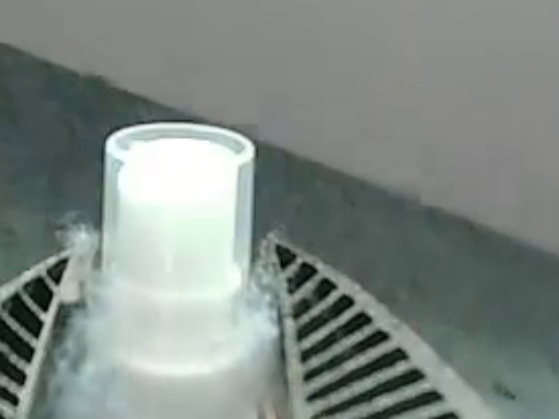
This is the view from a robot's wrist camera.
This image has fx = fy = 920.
Could you estimate how far the spot at x=5, y=308 is from the camera? Tell me briefly. Answer: Looks like 4.7 in.
How far from the camera would you say the spot at x=236, y=308 is? Tell me briefly. Answer: Its depth is about 4.7 in.
closer one? the spot at x=342, y=247 / the spot at x=49, y=163
Tell me briefly. Answer: The spot at x=49, y=163.
Can you tell if the spot at x=476, y=202 is more than 49 in away from the camera? Answer: no
Is the camera closer to the spot at x=549, y=17 than to the spot at x=1, y=387? Answer: no
So how far is the spot at x=1, y=387 from the spot at x=236, y=308? Tell me briefly. Answer: Around 1.2 in.
